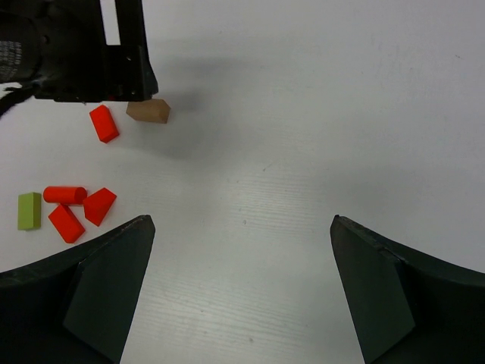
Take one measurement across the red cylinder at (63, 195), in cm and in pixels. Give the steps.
Actual span ≈ 5.6 cm
Edges: (43, 195), (86, 195)
Span in pixels = 86 - 43 = 43 px
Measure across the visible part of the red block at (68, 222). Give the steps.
Actual span ≈ 2.8 cm
Edges: (58, 230), (75, 217)
Span in pixels = sqrt((75 - 58)^2 + (230 - 217)^2) = 21 px
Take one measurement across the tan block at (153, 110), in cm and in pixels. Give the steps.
Actual span ≈ 5.5 cm
Edges: (127, 107), (169, 112)
Span in pixels = sqrt((169 - 127)^2 + (112 - 107)^2) = 42 px
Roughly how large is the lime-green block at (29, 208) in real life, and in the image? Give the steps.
Actual span ≈ 5.1 cm
Edges: (28, 229), (30, 193)
Span in pixels = sqrt((30 - 28)^2 + (229 - 193)^2) = 36 px
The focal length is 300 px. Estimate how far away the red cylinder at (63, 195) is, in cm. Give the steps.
Distance = focal length * actual span / span in pixels = 300 * 5.6 / 43 = 39.1 cm
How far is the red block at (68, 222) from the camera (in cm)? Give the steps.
Distance = focal length * actual span / span in pixels = 300 * 2.8 / 21 = 40.0 cm
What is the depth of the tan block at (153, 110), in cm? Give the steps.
Distance = focal length * actual span / span in pixels = 300 * 5.5 / 42 = 39.3 cm
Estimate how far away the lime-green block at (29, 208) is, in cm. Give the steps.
Distance = focal length * actual span / span in pixels = 300 * 5.1 / 36 = 42.5 cm
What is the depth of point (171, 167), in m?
0.391
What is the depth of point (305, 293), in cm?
32.7
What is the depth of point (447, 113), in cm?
33.6
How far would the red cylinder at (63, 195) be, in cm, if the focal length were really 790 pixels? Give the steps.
Distance = focal length * actual span / span in pixels = 790 * 5.6 / 43 = 102.9 cm
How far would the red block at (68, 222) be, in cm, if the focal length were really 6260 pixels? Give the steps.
Distance = focal length * actual span / span in pixels = 6260 * 2.8 / 21 = 834.7 cm
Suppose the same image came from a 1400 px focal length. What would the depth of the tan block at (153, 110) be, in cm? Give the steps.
Distance = focal length * actual span / span in pixels = 1400 * 5.5 / 42 = 183.3 cm
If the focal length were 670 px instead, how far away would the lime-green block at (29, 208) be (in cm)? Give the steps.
Distance = focal length * actual span / span in pixels = 670 * 5.1 / 36 = 94.9 cm
